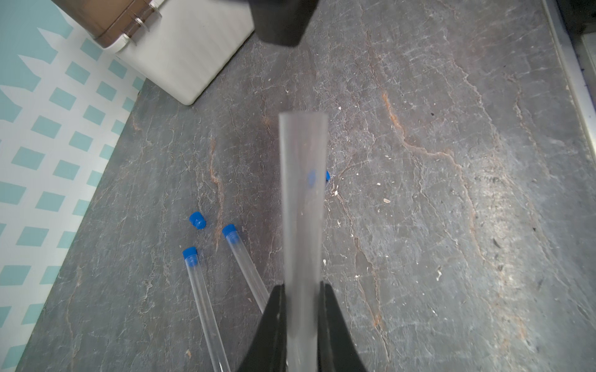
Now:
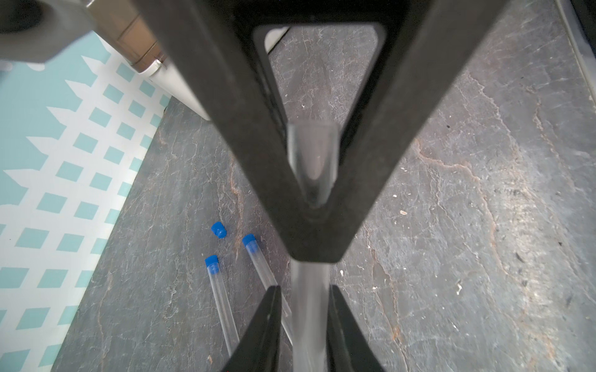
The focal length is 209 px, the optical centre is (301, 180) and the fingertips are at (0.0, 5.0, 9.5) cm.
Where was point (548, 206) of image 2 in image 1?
[524, 193]
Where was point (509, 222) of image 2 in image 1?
[487, 209]
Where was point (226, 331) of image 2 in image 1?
[205, 324]
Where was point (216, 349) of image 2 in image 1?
[195, 343]
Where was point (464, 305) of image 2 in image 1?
[443, 290]
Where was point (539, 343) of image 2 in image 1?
[512, 324]
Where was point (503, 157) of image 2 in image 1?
[485, 145]
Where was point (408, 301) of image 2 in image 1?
[389, 288]
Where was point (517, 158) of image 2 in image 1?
[497, 146]
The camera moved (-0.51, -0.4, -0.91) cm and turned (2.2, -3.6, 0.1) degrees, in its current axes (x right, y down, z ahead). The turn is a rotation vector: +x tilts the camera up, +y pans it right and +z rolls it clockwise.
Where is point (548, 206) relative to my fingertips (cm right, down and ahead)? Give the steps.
Match in image 1: (524, 193)
Lens distortion: small
Without the rotation = (524, 193) rotated by (-2.2, 3.6, -0.1) degrees = (555, 202)
Disparity in x = 555 - 548 = 7 px, too small to triangulate
Depth ≈ 17.7 cm
Right of the camera = (x - centre x) * depth / focal length = (548 - 301) * 17.7 / 209 = 20.9 cm
Down from the camera = (y - centre y) * depth / focal length = (206 - 180) * 17.7 / 209 = 2.2 cm
Offset = (right, down, depth) - fingertips = (20.9, 2.2, 17.7) - (0.0, 5.0, 9.5) = (20.9, -2.8, 8.2) cm
Would closing now pinch that exact spot? no
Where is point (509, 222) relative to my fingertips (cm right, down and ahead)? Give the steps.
Match in image 1: (487, 209)
Lens distortion: small
Without the rotation = (487, 209) rotated by (-2.2, 3.6, -0.1) degrees = (513, 219)
Disparity in x = 513 - 509 = 4 px, too small to triangulate
Depth ≈ 18.4 cm
Right of the camera ≈ 18.4 cm
Down from the camera ≈ 3.5 cm
Offset = (right, down, depth) - fingertips = (18.4, 3.5, 18.4) - (0.0, 5.0, 9.5) = (18.4, -1.5, 8.9) cm
Would closing now pinch that exact spot? no
